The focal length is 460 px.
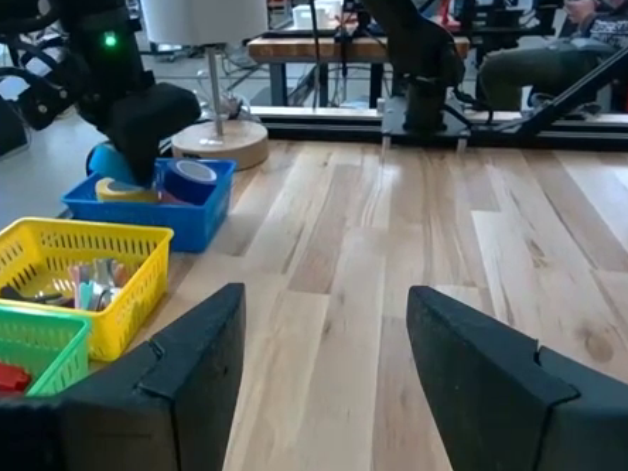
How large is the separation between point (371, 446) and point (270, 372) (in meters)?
0.086

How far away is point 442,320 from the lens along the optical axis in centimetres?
8.8

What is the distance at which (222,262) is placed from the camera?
0.441 m

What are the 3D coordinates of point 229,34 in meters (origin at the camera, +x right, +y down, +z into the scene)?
(-0.099, -0.235, 0.531)

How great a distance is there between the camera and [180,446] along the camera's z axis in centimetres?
6.2

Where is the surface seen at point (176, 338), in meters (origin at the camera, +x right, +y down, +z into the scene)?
(-0.023, 0.017, 0.075)

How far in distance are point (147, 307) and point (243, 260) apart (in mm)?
109

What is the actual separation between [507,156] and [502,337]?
0.640 m

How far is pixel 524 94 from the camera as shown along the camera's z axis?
84.81 inches

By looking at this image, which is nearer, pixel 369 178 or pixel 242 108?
pixel 369 178

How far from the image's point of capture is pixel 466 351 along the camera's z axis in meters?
0.079

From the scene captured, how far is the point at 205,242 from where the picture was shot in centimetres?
45.2

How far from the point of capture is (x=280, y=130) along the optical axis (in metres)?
0.732

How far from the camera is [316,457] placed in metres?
0.265

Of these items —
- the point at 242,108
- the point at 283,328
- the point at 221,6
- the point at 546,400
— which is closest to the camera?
the point at 546,400

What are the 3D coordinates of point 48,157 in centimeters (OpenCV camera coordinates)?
(-174.0, -51.0, 289.3)

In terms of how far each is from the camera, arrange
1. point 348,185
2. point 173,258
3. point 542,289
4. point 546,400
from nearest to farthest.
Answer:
point 546,400
point 542,289
point 173,258
point 348,185

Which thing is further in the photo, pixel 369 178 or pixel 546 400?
pixel 369 178

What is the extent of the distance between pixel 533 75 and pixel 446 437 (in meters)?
2.309

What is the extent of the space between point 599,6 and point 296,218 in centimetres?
231.3

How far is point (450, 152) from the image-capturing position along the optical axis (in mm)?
674

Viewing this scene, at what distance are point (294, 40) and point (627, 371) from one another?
154.3cm
